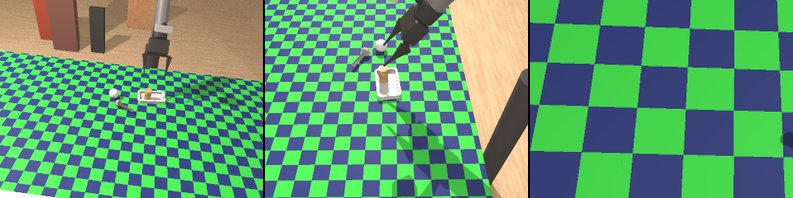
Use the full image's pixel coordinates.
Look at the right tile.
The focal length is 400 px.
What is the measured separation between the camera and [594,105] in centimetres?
33.0

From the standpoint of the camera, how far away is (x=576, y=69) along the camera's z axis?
0.347 m

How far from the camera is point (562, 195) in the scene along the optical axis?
29.9cm

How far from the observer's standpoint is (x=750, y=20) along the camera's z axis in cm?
35.4

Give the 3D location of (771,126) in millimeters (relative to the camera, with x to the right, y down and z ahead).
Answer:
(87, 22, 306)

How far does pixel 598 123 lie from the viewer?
1.059 feet

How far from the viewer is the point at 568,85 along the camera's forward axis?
341 mm

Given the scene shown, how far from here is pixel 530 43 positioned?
36.3cm

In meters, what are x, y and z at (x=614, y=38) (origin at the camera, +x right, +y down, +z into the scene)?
(-0.039, -0.050, 0.358)

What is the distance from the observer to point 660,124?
31.7cm

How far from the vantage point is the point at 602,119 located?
324 millimetres
